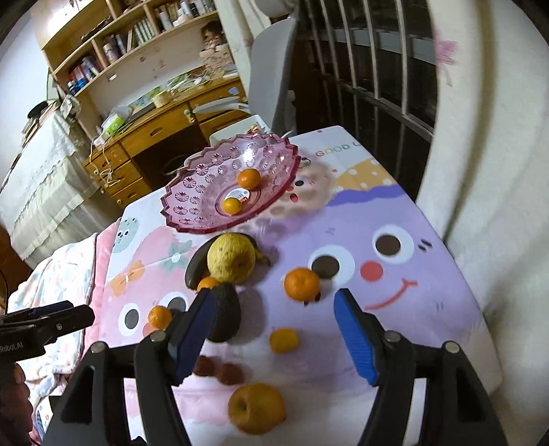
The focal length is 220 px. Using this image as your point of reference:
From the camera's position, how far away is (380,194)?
14.14 inches

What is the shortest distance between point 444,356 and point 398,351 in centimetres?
2.1

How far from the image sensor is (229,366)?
0.227m

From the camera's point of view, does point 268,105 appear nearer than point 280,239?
No

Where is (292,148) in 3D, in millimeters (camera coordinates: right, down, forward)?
(32, -134, 383)

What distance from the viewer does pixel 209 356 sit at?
0.848 ft

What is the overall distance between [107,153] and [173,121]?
0.480m

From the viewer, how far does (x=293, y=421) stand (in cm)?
18.2

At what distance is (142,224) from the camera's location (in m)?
0.485

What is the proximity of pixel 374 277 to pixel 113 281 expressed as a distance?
0.514m

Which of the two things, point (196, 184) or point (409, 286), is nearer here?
point (409, 286)

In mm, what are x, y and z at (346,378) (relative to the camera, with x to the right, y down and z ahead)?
(84, 180, 204)

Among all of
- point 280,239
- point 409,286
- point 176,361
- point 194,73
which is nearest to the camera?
point 176,361

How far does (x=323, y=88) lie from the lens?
2.549 ft

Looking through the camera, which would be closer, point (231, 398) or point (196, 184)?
point (231, 398)

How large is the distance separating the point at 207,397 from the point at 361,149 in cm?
54.0

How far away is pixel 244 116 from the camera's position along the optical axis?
1173mm

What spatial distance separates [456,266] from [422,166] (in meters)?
0.280

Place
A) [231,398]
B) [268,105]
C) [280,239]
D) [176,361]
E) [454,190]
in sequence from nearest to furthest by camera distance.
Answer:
[176,361] → [231,398] → [454,190] → [280,239] → [268,105]

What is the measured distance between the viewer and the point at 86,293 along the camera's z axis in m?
0.547

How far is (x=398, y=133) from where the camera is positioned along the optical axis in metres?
0.468

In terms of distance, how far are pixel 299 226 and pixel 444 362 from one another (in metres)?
0.312

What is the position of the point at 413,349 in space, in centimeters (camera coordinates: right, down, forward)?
(5.3, 4.7, 6.2)
